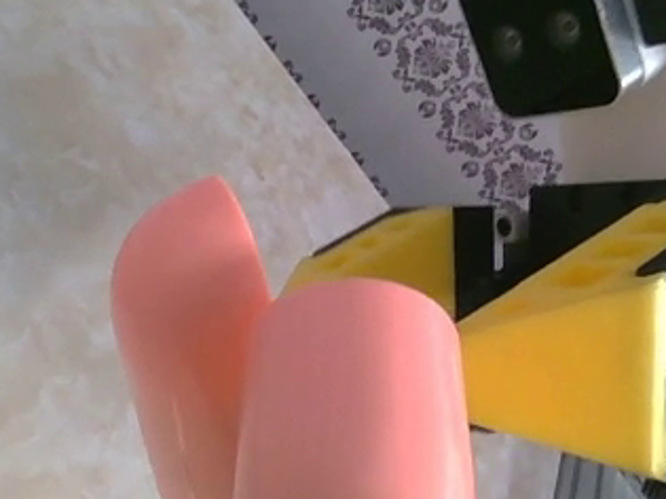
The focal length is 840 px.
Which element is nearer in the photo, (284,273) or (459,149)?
(284,273)

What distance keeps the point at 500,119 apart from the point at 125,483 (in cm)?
42.2

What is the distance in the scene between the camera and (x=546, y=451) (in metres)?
0.632

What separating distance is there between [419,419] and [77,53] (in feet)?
1.400

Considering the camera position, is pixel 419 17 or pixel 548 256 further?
pixel 419 17

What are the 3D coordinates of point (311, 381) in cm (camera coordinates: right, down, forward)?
(-0.2, 1.1, 7.0)

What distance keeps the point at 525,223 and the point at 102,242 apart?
234mm

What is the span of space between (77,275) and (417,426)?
333mm

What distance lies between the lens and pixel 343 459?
0.211ft

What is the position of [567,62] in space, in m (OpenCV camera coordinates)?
(0.058, -0.046, 0.205)

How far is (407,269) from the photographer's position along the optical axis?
207 mm

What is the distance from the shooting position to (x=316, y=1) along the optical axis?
2.164 ft

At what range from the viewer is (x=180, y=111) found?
1.629 ft

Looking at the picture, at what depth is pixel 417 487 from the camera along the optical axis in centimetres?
6.4

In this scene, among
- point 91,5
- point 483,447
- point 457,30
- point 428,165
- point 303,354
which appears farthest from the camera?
point 428,165

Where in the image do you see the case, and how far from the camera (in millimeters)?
(349, 476), 64 millimeters

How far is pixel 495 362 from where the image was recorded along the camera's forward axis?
0.137 m

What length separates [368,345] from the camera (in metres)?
0.072
